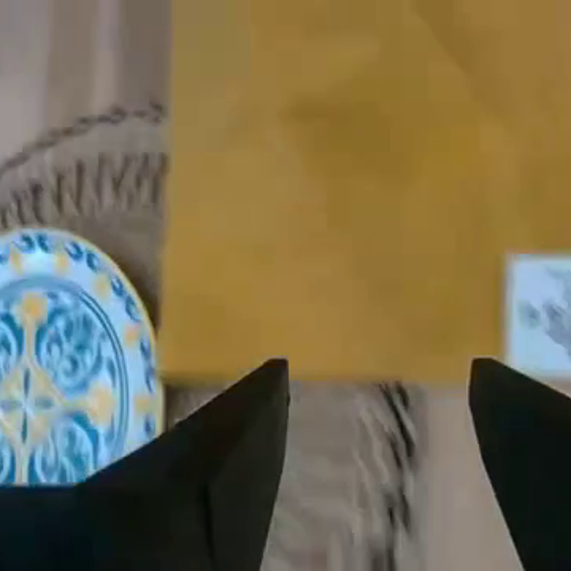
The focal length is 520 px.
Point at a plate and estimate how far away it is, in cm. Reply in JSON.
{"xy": [26, 402], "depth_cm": 29.4}
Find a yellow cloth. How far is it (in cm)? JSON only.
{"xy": [395, 156], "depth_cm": 25.5}
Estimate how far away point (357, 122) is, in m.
0.266
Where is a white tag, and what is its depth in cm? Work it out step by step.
Position in the image: (554, 283)
Edges: (553, 256), (553, 376)
Span in the image = 376 − 256 = 120 px
Real span ≈ 5.2 cm
Distance = focal length × real span ÷ span in the image = 520 × 5.2 ÷ 120 = 22.5 cm
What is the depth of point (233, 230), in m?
0.277
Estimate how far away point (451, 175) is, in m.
0.245
